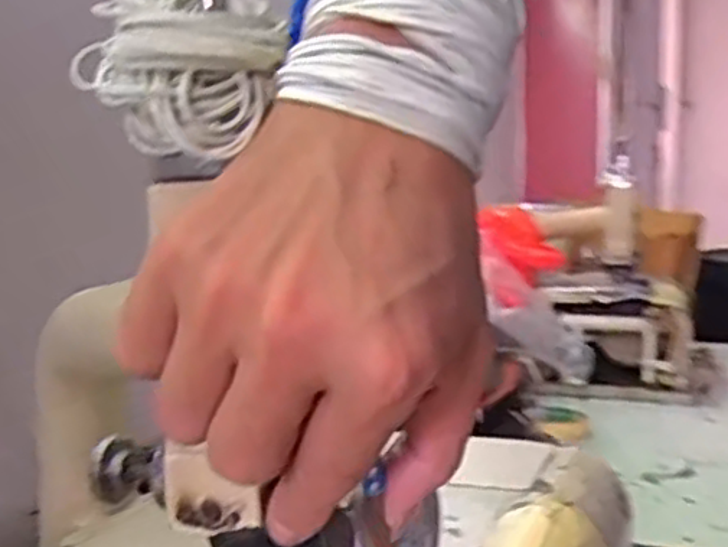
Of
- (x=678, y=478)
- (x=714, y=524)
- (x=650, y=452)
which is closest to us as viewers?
(x=714, y=524)

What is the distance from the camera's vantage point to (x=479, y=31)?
0.24 meters

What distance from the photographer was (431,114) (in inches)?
9.10

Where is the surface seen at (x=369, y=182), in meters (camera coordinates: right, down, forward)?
(0.001, -0.022, 0.220)

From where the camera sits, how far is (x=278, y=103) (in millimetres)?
240

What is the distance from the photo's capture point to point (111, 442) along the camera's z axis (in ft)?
0.95

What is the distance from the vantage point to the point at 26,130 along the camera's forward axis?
0.69 m

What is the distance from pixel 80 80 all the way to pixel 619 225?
113.0cm

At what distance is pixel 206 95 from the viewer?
9.33 inches

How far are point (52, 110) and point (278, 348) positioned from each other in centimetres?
55.0

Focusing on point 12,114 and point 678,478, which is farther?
point 678,478

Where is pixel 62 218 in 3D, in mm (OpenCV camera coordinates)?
(-272, -49, 788)

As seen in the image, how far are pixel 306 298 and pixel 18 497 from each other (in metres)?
0.47

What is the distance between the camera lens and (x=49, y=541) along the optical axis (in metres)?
0.41

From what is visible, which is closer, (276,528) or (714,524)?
(276,528)

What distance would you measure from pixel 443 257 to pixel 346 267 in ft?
0.09

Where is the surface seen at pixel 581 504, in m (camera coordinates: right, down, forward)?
(0.108, 0.114, 0.429)

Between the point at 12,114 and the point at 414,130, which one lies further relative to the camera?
the point at 12,114

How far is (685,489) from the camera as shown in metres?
0.85

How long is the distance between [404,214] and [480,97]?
0.05m

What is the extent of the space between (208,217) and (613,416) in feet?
3.28

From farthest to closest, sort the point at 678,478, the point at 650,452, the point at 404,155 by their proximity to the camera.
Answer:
the point at 650,452 → the point at 678,478 → the point at 404,155

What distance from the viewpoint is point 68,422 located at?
39.1 cm
